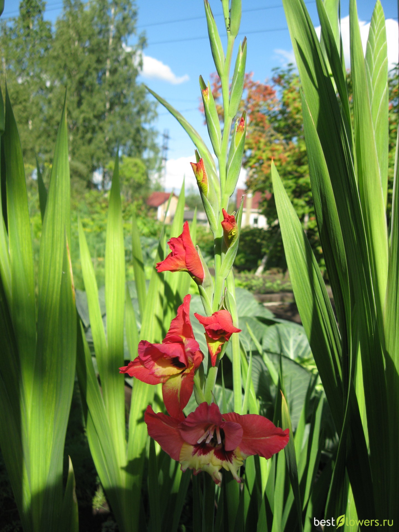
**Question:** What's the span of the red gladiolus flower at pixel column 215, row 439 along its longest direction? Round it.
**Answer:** ~9 cm.

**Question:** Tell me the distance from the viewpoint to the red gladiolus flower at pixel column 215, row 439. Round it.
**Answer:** ~27 cm.

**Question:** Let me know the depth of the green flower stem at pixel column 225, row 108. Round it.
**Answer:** ~30 cm.

